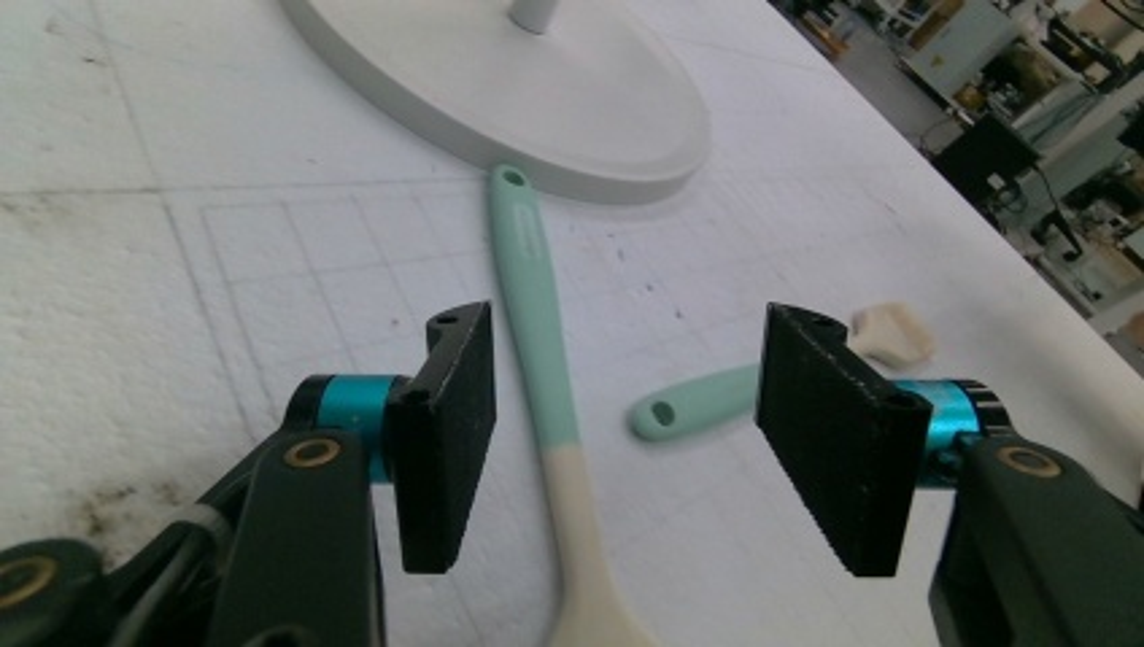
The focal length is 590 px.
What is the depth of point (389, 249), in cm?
16.5
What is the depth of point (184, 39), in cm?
17.5
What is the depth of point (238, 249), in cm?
14.3
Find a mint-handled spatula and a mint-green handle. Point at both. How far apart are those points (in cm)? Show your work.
Mint-handled spatula: at (586, 572), depth ≈ 13.5 cm
Mint-green handle: at (513, 214), depth ≈ 18.8 cm
Difference in the image plane ≈ 9.5 cm
Depth difference = 18.8 - 13.5 = 5.3 cm
Total distance = sqrt(difference in the image plane^2 + depth difference^2) = sqrt(9.5^2 + 5.3^2) = 10.9 cm
